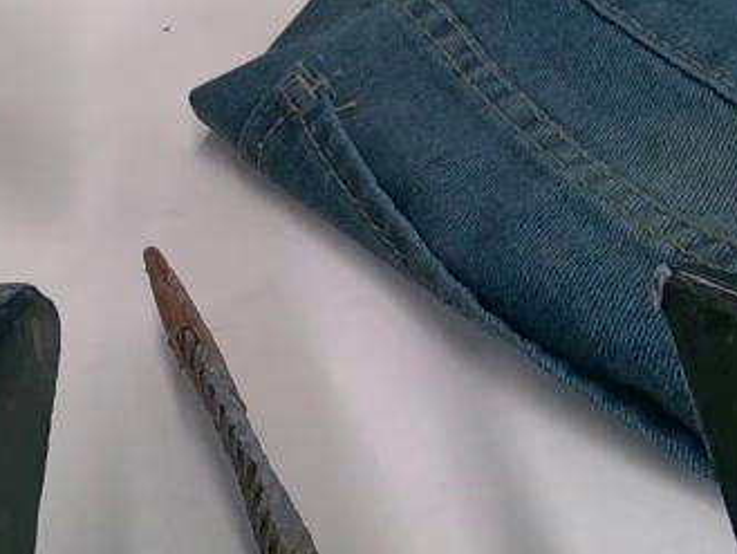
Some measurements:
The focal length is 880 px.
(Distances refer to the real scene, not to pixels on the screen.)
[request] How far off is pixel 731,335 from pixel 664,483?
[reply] Just about 7.7 cm.
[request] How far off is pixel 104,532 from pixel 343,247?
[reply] Just about 8.1 cm.
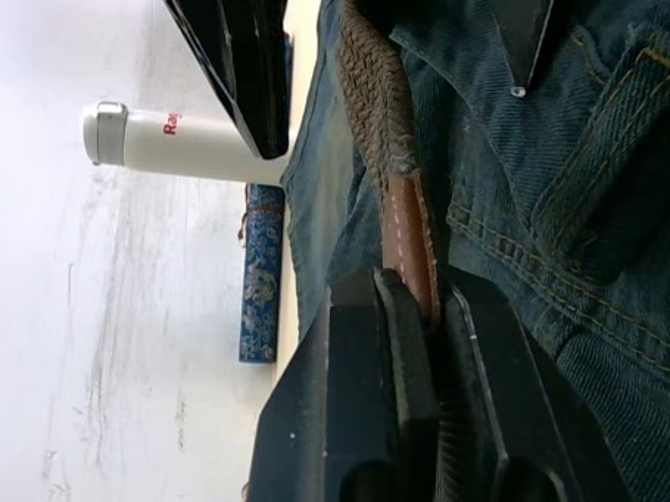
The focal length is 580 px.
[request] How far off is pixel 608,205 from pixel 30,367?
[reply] Just about 68.0 cm.
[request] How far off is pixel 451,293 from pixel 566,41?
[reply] Just about 7.5 cm.
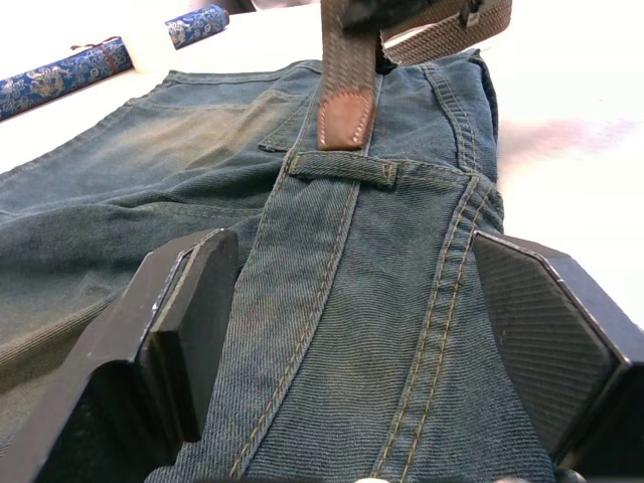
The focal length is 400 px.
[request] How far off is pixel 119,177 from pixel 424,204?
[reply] Just about 24.3 cm.
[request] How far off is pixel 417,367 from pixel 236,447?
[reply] Just about 6.3 cm.
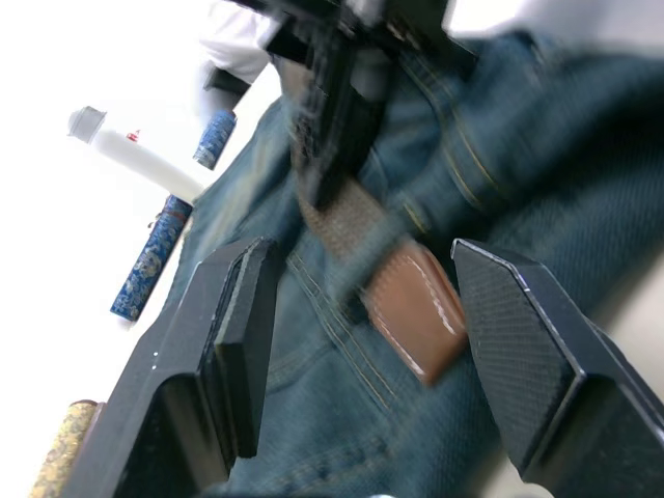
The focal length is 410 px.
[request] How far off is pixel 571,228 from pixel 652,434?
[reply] Just about 7.8 cm.
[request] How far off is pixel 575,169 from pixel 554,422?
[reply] Just about 9.2 cm.
